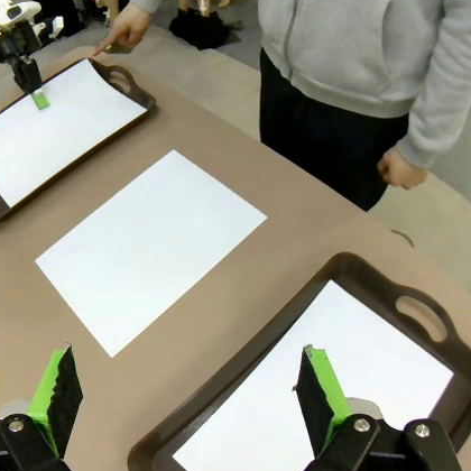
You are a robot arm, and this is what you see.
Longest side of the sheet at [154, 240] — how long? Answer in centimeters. 29.3
